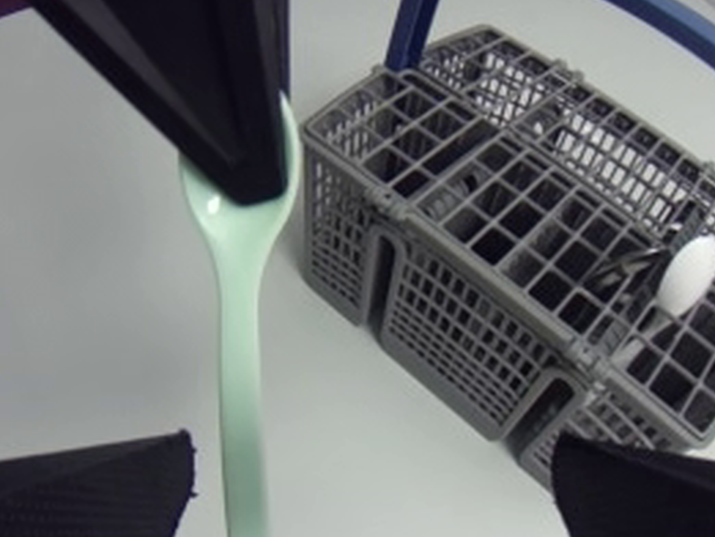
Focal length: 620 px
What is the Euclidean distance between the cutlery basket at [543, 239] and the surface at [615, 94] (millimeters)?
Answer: Roughly 332 mm
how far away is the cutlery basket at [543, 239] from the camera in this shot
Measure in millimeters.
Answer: Roughly 254 mm
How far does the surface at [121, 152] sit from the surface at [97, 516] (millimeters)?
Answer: Roughly 395 mm
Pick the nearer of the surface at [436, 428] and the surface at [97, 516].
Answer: The surface at [97, 516]
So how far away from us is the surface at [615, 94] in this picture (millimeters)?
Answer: Roughly 512 mm
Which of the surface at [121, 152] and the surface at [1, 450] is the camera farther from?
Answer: The surface at [121, 152]
